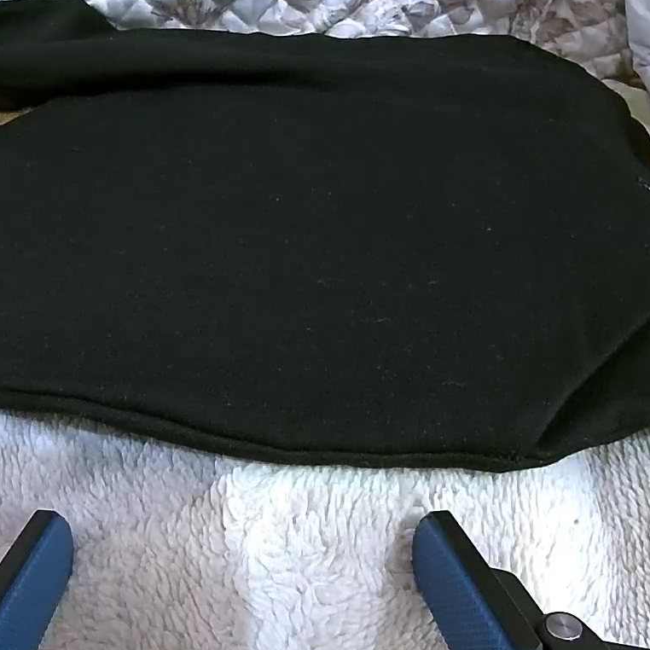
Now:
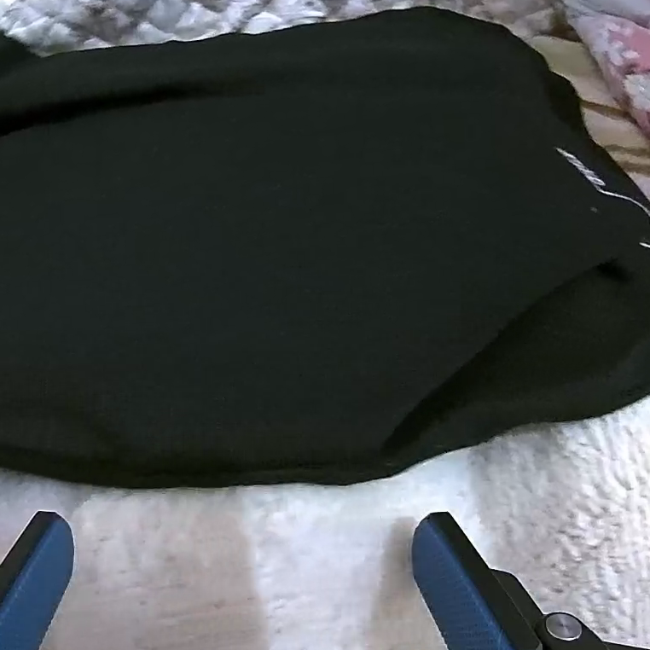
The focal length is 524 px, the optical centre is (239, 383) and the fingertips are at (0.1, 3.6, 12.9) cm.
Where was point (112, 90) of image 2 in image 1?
[199, 67]
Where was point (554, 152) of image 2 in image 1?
[640, 187]
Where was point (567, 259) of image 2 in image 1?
out of view
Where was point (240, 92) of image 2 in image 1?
[323, 87]
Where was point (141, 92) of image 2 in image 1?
[226, 73]
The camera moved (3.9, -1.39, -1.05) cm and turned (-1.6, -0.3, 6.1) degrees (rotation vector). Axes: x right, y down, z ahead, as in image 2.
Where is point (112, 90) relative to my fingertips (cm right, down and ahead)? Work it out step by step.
In image 1: (199, 67)
Lens distortion: too large to triangulate
Depth ≈ 23.8 cm
Right of the camera ≈ -6.7 cm
Down from the camera ≈ -15.3 cm
From the fingertips = (right, down, depth) - fingertips = (-6.7, -15.3, 23.8) - (0.1, 3.6, 12.9) = (-6.8, -18.9, 10.9) cm
Would the fingertips close on that exact spot? no
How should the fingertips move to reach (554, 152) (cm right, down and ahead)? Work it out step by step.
In image 1: (640, 187)
Lens distortion: too large to triangulate
Depth ≈ 17.8 cm
Right of the camera ≈ 13.4 cm
Down from the camera ≈ -9.8 cm
From the fingertips = (right, down, depth) - fingertips = (13.4, -9.8, 17.8) - (0.1, 3.6, 12.9) = (13.3, -13.4, 4.9) cm
Would the fingertips close on that exact spot? no
